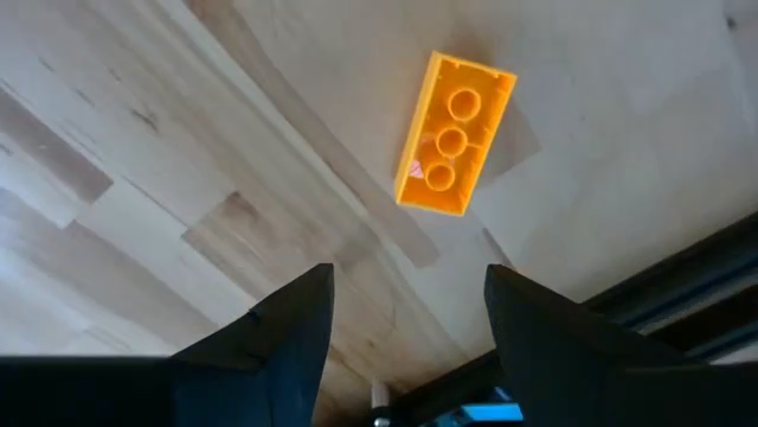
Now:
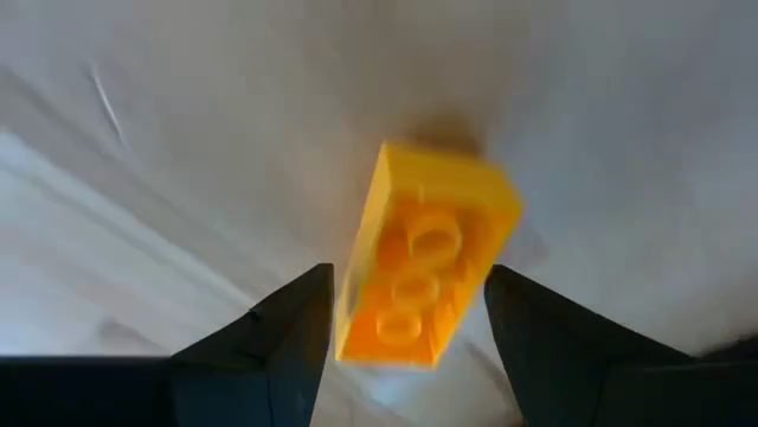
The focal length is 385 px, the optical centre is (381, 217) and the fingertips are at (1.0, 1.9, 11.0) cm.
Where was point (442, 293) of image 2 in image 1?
[468, 150]
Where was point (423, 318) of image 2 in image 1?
[456, 169]
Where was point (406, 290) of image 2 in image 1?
[445, 142]
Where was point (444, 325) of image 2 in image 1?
[469, 178]
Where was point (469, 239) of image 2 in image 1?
[486, 104]
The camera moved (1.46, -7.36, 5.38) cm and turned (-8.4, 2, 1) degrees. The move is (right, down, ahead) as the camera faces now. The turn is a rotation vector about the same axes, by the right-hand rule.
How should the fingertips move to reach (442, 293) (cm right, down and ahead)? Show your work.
Match in image 1: (468, 150)
Lens distortion: small
Corrected for the turn = (468, 150) rotated by (8.4, -2, -1) degrees = (455, 89)
Parallax in y = 89 − 293 = -204 px
Pixels from centre = 89 − 217 = -128 px
Depth = (focal length × move down − pixels from centre × move ahead) ÷ parallax = (385 × (-7.36) − (-128) × 5.38) ÷ (-204) = (-2833.6 − (-688.64)) ÷ (-204) = -2144.96 ÷ (-204) = 10.5 cm
Right of the camera = (x − centre x) × depth ÷ focal length = (442 − 381) × 10.5 ÷ 385 = 1.7 cm
Down from the camera = (y − centre y) × depth ÷ focal length = (293 − 217) × 10.5 ÷ 385 = 2.1 cm
Offset = (right, down, depth) − fingertips = (1.7, 2.1, 10.5) − (1.0, 1.9, 11.0) = (0.7, 0.2, -0.5) cm
Between the fingers? yes
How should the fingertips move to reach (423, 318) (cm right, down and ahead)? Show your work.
Match in image 1: (456, 169)
Lens distortion: small
Corrected for the turn = (456, 169) rotated by (8.4, -2, -1) degrees = (443, 109)
Parallax in y = 109 − 318 = -209 px
Pixels from centre = 109 − 217 = -108 px
Depth = (focal length × move down − pixels from centre × move ahead) ÷ parallax = (385 × (-7.36) − (-108) × 5.38) ÷ (-209) = (-2833.6 − (-581.04)) ÷ (-209) = -2252.56 ÷ (-209) = 10.8 cm
Right of the camera = (x − centre x) × depth ÷ focal length = (423 − 381) × 10.8 ÷ 385 = 1.2 cm
Down from the camera = (y − centre y) × depth ÷ focal length = (318 − 217) × 10.8 ÷ 385 = 2.8 cm
Offset = (right, down, depth) − fingertips = (1.2, 2.8, 10.8) − (1.0, 1.9, 11.0) = (0.2, 0.9, -0.2) cm
Between the fingers? yes
